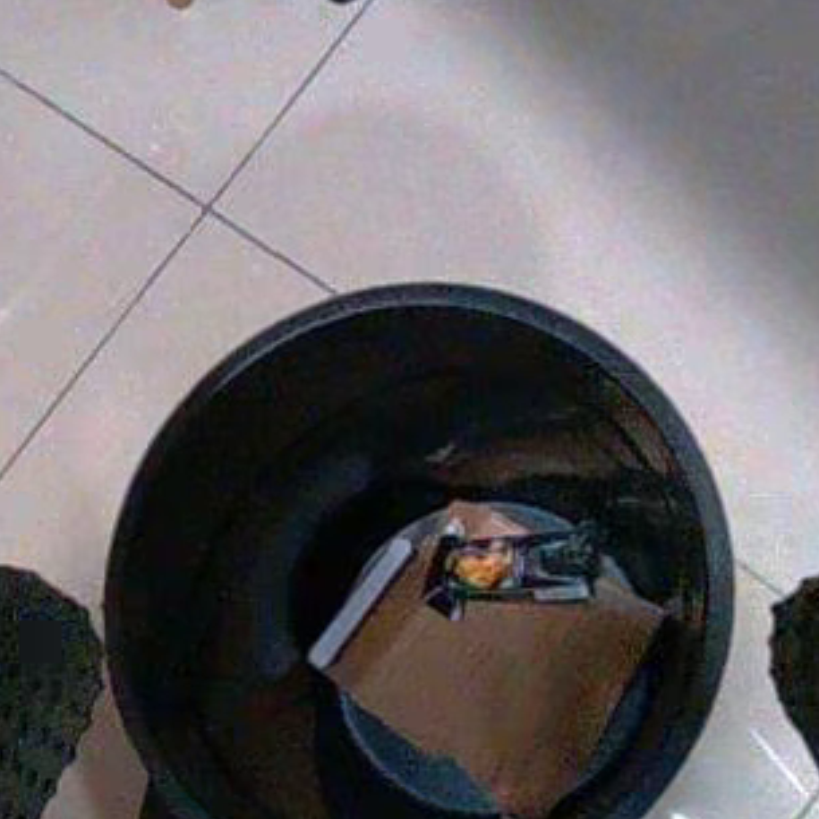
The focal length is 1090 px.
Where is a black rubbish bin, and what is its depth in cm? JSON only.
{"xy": [412, 398], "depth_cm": 53.2}
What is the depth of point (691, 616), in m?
0.429
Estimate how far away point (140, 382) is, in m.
0.749
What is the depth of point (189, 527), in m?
0.505
